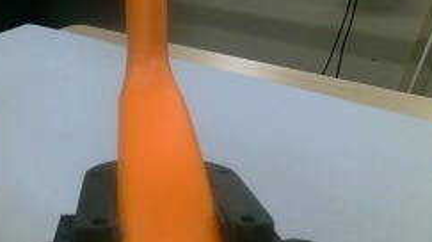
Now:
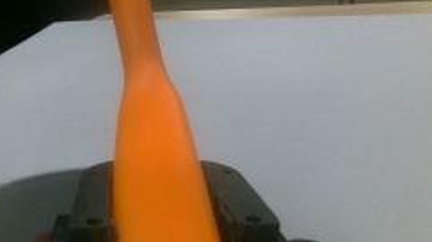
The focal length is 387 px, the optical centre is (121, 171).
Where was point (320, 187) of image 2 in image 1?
hidden
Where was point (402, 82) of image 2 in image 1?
[214, 133]
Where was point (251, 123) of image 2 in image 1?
[92, 140]
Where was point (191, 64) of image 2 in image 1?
[93, 85]
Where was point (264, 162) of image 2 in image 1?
[74, 169]
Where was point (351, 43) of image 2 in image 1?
[213, 95]
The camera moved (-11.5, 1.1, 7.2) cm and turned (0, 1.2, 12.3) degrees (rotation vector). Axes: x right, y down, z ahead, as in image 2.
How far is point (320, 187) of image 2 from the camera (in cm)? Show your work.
In image 1: hidden, so can't triangulate
Depth ≈ 18.3 cm
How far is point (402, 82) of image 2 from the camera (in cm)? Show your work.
In image 1: (214, 133)
Lens distortion: small
Corrected for the turn = (214, 133) rotated by (0, -1.2, -12.3) degrees = (195, 115)
Shift in x = 195 - 402 = -207 px
Pixels from centre = 195 - 121 = 74 px
Depth = (focal length * move right - pixels from centre * move ahead) / shift = (387 * (-11.5) - 74 * 7.2) / (-207) = (-4450.5 - 532.8) / (-207) = -4983.3 / (-207) = 24.1 cm
